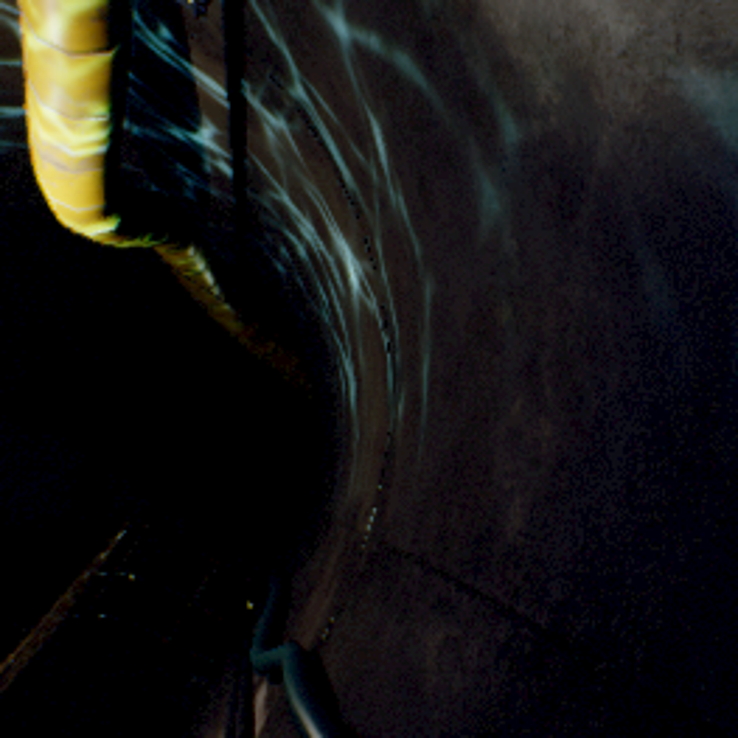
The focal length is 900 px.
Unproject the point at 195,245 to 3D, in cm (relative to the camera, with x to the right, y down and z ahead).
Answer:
(-142, -106, 804)

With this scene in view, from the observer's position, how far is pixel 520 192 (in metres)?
2.57

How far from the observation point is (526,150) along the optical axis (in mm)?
2488

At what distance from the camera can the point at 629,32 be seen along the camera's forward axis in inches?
78.3

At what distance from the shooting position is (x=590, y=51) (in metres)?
2.12

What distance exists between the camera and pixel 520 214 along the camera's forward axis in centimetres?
259

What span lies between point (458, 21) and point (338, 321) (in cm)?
358

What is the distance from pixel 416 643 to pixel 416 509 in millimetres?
533

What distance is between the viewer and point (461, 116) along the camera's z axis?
9.07 ft

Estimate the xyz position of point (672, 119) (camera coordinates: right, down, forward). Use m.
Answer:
(0.70, -0.57, 1.96)

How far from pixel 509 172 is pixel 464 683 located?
1.47 m

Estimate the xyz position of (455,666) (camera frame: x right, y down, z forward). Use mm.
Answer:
(266, 858, 2581)

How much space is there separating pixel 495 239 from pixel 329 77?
1.36 meters

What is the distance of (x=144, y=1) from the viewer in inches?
171

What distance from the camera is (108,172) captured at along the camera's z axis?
503 cm

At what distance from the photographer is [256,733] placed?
442 cm
